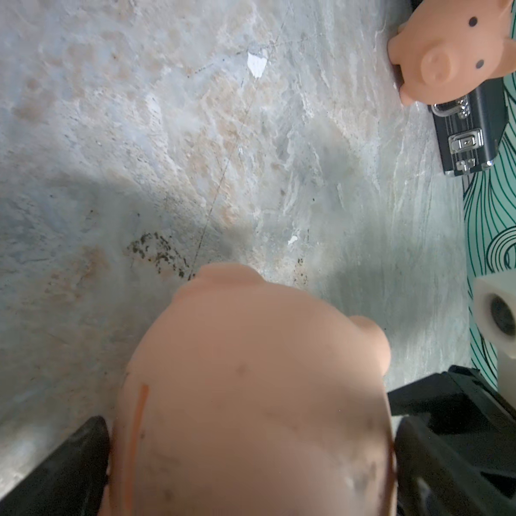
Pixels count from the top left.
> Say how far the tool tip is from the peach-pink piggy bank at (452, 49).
379 millimetres
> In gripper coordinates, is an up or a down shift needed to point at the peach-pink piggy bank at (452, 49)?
up
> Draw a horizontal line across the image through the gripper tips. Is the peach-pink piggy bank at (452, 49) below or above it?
above
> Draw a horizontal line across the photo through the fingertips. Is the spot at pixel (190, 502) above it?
no
